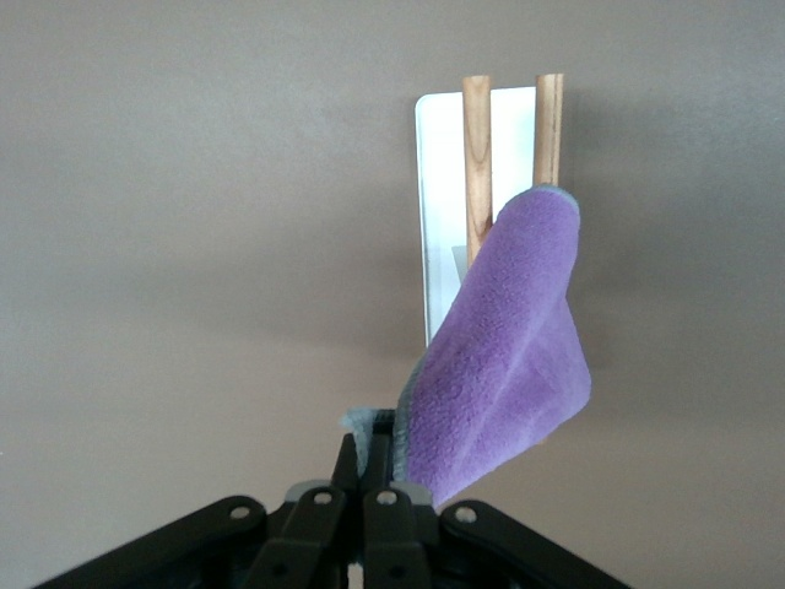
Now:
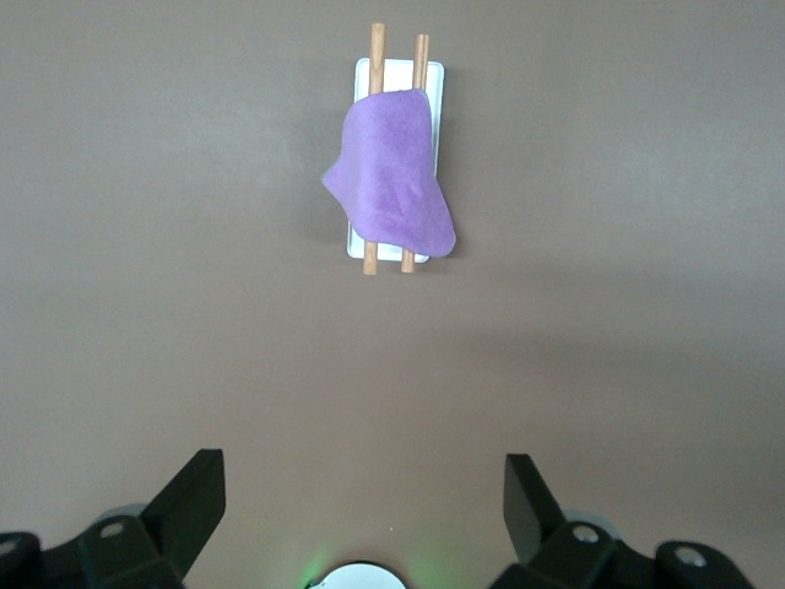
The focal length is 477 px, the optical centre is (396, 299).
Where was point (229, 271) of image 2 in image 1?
[267, 406]
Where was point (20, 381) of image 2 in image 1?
[34, 543]
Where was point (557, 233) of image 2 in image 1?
[739, 321]
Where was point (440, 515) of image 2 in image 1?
out of view
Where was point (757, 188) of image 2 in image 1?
out of view
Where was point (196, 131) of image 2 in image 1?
[190, 230]
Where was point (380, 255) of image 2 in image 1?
hidden
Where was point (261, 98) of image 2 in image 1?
[276, 173]
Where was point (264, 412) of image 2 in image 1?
hidden
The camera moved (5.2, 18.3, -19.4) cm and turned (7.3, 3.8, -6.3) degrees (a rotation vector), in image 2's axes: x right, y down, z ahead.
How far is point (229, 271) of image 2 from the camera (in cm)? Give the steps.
In image 1: (267, 406)
Lens distortion: small
With the camera's turn undone = (267, 406) rotated by (-7.3, -3.8, 6.3) degrees = (212, 457)
Shift in y = 457 − 271 = 186 px
Pixels from centre = 457 − 299 = 158 px
Depth = (focal length × move down − pixels from centre × move ahead) ÷ shift = (477 × 18.3 − 158 × (-19.4)) ÷ 186 = (8729.1 − (-3065.2)) ÷ 186 = 11794.3 ÷ 186 = 63.4 cm
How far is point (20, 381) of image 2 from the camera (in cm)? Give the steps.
In image 1: (34, 543)
Lens distortion: small
With the camera's turn undone = (34, 543) rotated by (-7.3, -3.8, 6.3) degrees = (-82, 593)
Shift in y = 593 − 381 = 212 px
Pixels from centre = 593 − 299 = 294 px
Depth = (focal length × move down − pixels from centre × move ahead) ÷ shift = (477 × 18.3 − 294 × (-19.4)) ÷ 212 = (8729.1 − (-5703.6)) ÷ 212 = 14432.7 ÷ 212 = 68.1 cm
